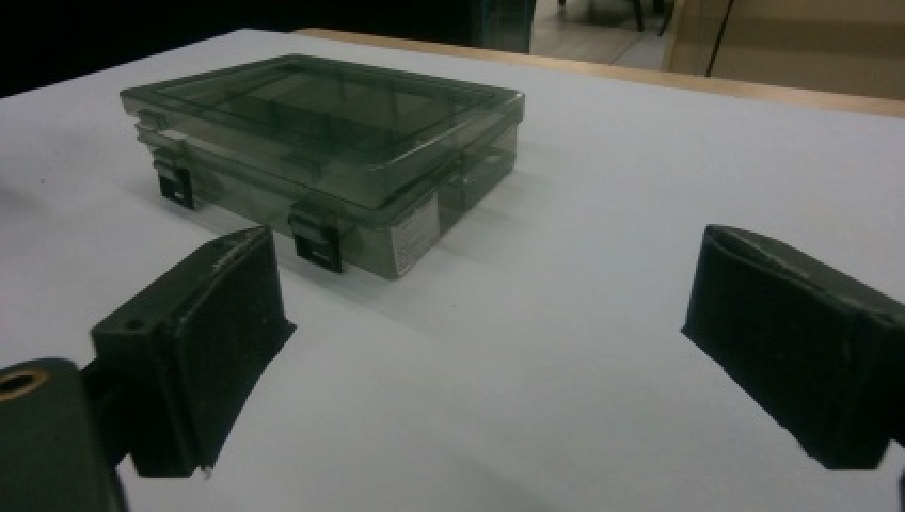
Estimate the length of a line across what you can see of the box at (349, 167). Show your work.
True size ~ 20.2 cm
Endpoints: (139, 132), (487, 190)
Size in pixels = sqrt((487 - 139)**2 + (190 - 132)**2) = 353 px
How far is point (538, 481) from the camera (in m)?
0.14
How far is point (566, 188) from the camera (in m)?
0.28
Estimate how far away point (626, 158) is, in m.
0.30
